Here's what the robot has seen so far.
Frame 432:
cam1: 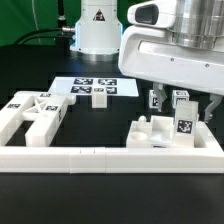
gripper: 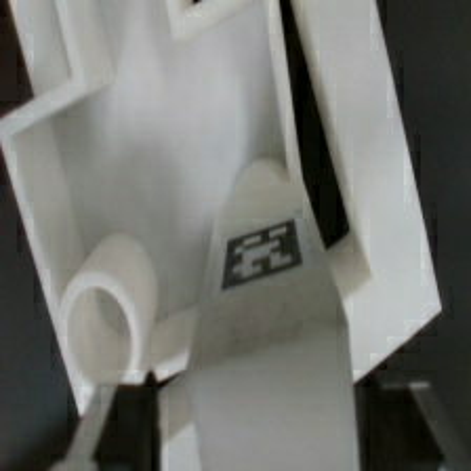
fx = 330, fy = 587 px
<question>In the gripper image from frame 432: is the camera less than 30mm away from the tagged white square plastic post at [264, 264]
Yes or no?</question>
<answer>no</answer>
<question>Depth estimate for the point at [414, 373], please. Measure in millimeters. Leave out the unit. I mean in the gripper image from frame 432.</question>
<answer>162</answer>
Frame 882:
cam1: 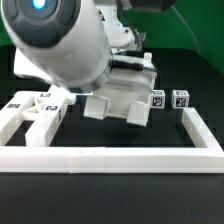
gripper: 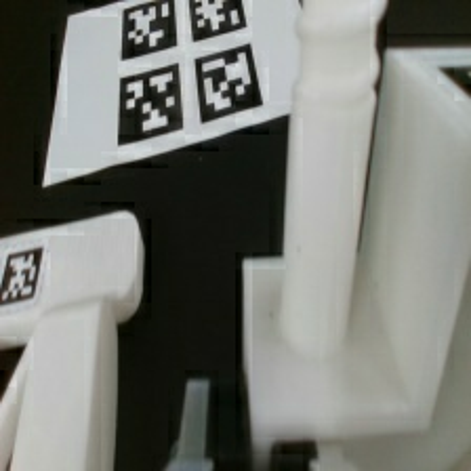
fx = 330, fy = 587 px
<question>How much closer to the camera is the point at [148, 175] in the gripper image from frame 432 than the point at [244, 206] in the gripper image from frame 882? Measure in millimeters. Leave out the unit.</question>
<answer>66</answer>
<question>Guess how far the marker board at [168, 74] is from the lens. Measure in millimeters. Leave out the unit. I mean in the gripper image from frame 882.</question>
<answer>271</answer>
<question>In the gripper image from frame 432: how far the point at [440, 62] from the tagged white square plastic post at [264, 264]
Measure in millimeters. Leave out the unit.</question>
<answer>103</answer>
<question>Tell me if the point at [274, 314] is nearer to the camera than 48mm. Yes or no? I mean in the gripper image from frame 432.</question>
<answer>no</answer>
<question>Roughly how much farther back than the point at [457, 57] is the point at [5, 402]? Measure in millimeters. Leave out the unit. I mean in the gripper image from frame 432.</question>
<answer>37</answer>
